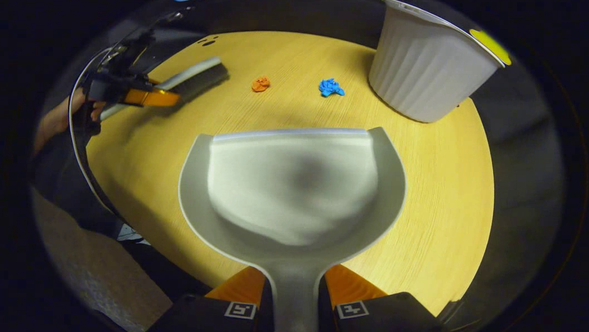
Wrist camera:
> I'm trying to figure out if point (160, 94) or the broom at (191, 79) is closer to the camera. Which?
Point (160, 94) sits closer.
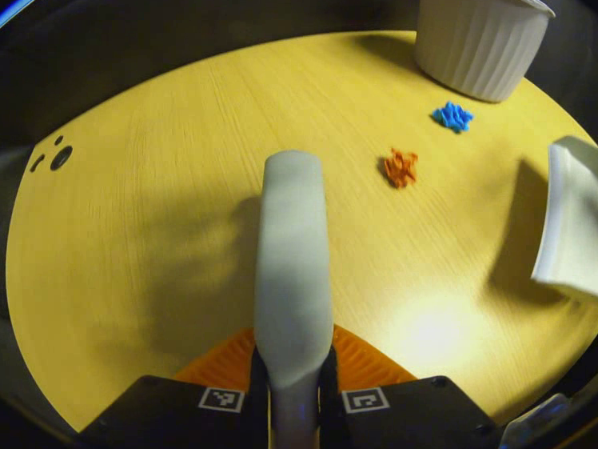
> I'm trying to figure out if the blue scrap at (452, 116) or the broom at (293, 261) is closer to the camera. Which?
The broom sits closer.
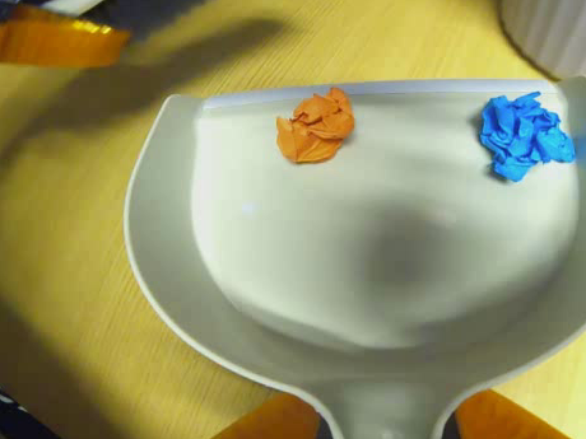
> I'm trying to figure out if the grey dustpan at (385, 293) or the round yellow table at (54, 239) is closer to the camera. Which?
The grey dustpan sits closer.
